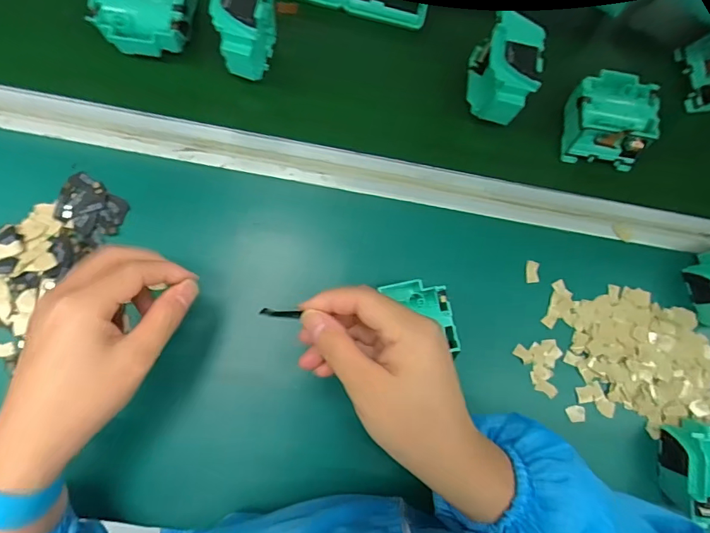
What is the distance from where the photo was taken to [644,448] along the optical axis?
0.412 m

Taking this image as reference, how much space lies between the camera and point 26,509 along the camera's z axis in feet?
0.828

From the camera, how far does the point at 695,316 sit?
0.418 meters

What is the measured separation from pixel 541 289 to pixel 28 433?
39.5 cm

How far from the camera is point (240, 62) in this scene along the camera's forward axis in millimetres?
384

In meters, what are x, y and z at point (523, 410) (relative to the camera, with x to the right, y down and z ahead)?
(0.150, 0.128, 0.403)

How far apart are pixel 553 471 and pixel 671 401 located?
20.8 centimetres

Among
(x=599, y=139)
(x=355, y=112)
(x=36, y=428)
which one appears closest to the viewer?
(x=36, y=428)

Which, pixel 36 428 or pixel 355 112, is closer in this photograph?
pixel 36 428

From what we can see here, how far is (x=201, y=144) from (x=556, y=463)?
1.229ft

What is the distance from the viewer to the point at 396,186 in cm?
43.1

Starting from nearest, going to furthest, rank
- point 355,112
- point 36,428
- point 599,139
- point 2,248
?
point 36,428
point 2,248
point 599,139
point 355,112

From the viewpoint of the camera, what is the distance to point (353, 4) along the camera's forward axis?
0.440 metres

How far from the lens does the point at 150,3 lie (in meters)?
0.392

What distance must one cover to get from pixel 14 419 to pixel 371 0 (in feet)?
1.436

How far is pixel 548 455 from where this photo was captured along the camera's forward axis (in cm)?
28.7

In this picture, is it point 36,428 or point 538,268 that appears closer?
point 36,428

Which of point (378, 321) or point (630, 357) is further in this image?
point (630, 357)

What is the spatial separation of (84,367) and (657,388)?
0.455 meters

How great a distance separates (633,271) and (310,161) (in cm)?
31.6

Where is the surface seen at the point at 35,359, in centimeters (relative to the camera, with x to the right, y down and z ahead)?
(-17.7, 5.1, 25.2)

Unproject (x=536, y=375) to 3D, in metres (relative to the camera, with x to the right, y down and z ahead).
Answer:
(0.162, 0.097, 0.404)

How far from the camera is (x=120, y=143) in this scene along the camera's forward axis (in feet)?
1.335
